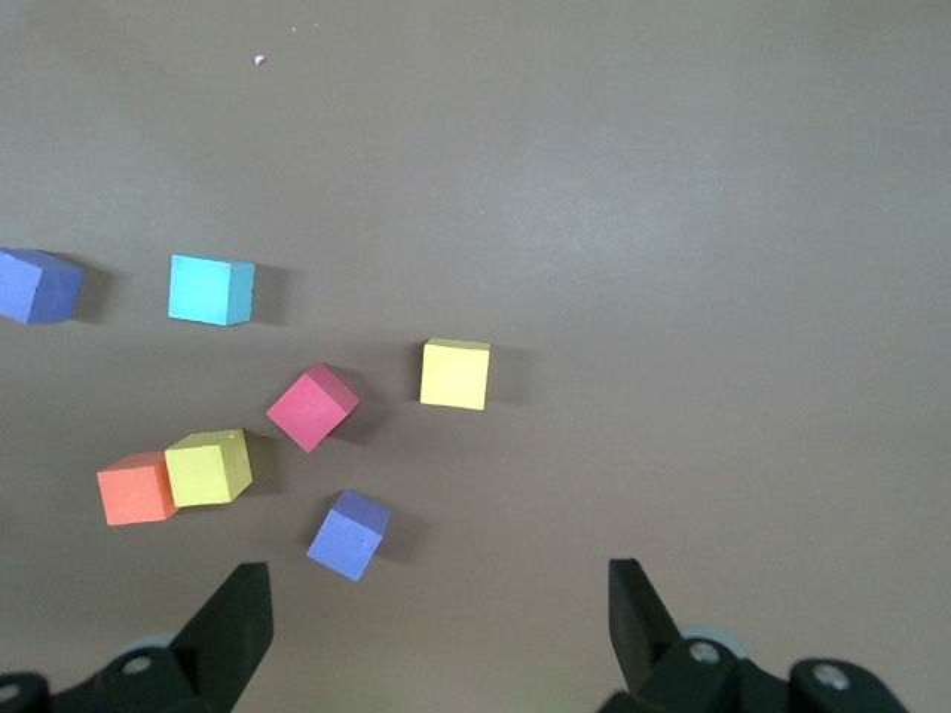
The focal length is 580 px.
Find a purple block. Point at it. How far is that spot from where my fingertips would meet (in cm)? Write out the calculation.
Where the fingertips would meet: at (441, 568), depth: about 16.4 cm
Purple block: at (40, 282), depth: about 55.6 cm
Forward = object depth - fingertip depth = 55.6 - 16.4 = 39.2 cm
Right of the fingertips: about -41.7 cm
Down from the fingertips: about -13.4 cm
Distance = sqrt(forward^2 + right^2 + down^2) = sqrt(39.2^2 + (-41.7)^2 + (-13.4)^2) = 58.8 cm
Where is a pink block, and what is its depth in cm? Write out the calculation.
Location: (318, 401)
Edge pixels: (286, 433), (339, 381)
Apparent size = sqrt((339 - 286)^2 + (433 - 381)^2) = 74 px
True size: about 7.4 cm
Distance = focal length * true size / apparent size = 580 * 7.4 / 74 = 58.0 cm
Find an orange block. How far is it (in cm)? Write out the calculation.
Location: (134, 483)
Edge pixels: (101, 498), (168, 482)
Apparent size = sqrt((168 - 101)^2 + (498 - 482)^2) = 69 px
True size: about 7.0 cm
Distance = focal length * true size / apparent size = 580 * 7.0 / 69 = 58.8 cm
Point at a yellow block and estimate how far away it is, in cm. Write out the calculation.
Location: (453, 364)
Edge pixels: (423, 370), (487, 377)
Apparent size = sqrt((487 - 423)^2 + (377 - 370)^2) = 64 px
True size: about 6.2 cm
Distance = focal length * true size / apparent size = 580 * 6.2 / 64 = 56.2 cm
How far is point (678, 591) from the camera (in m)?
0.652
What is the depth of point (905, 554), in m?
0.637
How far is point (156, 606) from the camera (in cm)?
67.4
